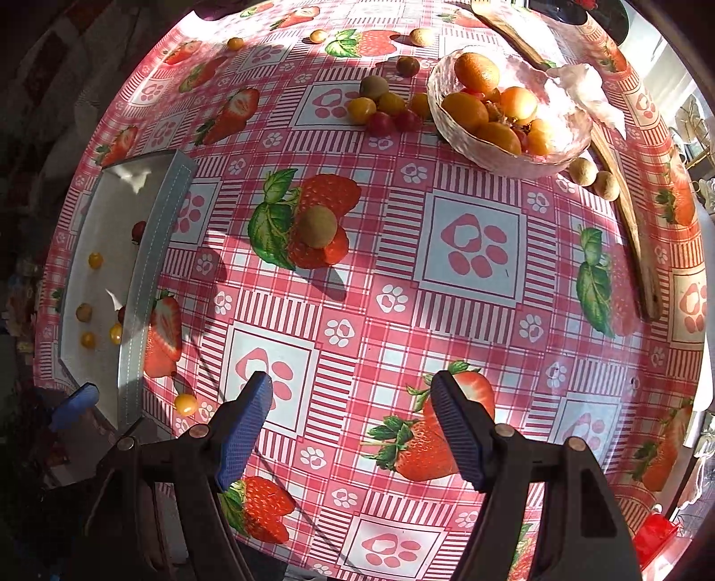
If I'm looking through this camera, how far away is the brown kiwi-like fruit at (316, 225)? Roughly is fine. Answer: Roughly 17cm.
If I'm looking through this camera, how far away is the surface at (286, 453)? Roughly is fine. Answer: Roughly 18cm.
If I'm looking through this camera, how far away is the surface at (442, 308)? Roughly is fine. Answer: Roughly 17cm.
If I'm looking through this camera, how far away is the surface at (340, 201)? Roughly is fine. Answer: Roughly 19cm.
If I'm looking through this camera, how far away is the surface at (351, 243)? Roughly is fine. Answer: Roughly 19cm.
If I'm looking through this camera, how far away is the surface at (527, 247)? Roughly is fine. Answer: Roughly 16cm.
